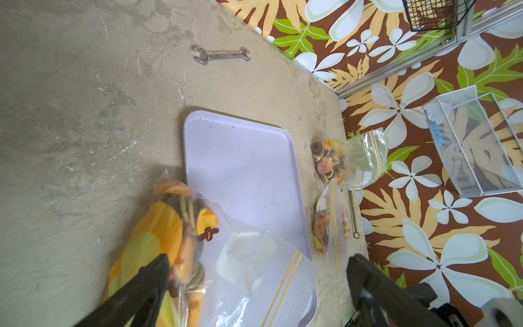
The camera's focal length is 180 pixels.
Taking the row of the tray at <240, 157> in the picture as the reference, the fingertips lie below it.
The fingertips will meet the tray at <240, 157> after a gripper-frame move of 3.6 cm to the left, 5.8 cm down and 24.3 cm forward.
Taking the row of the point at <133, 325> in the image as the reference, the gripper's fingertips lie above it.
